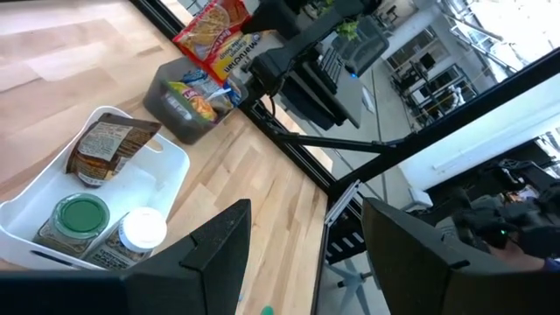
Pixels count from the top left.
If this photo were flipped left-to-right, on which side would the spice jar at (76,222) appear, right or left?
Right

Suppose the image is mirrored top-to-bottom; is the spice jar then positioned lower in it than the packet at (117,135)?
No

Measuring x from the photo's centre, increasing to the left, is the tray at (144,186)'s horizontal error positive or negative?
Positive

